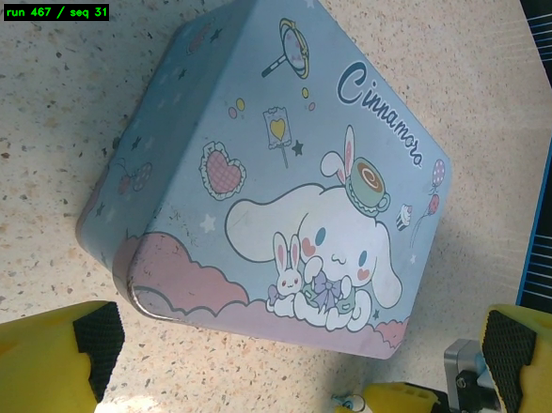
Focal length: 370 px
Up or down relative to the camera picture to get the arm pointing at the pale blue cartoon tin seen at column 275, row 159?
up
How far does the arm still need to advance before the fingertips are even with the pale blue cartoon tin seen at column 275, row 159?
5.8 centimetres
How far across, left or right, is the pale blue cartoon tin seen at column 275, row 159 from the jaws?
0.9 centimetres left
